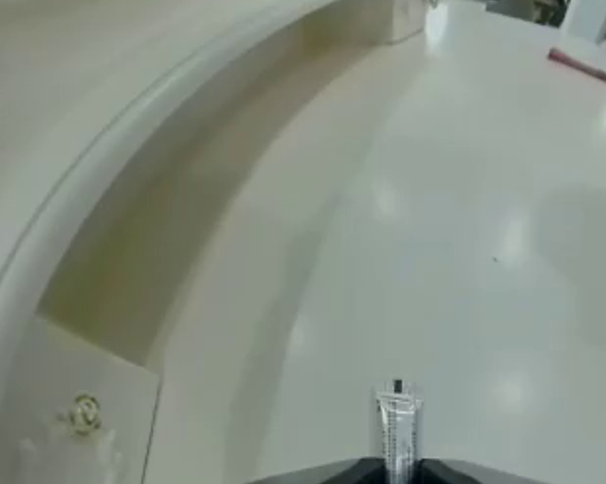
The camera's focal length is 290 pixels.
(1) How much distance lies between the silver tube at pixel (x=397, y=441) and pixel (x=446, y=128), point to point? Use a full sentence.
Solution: A straight line from the silver tube at pixel (x=397, y=441) to pixel (x=446, y=128) would be 0.216 meters long.
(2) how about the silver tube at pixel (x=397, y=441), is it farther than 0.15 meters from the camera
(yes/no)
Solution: No.
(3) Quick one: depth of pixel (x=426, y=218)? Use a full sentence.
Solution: Looking through the camera, pixel (x=426, y=218) is about 0.158 meters away.
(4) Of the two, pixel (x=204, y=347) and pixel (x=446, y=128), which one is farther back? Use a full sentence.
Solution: In terms of distance to the camera, between pixel (x=204, y=347) and pixel (x=446, y=128) the larger belongs to pixel (x=446, y=128).
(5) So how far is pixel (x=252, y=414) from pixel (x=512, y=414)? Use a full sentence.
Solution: The distance from pixel (x=252, y=414) to pixel (x=512, y=414) is 0.115 meters.
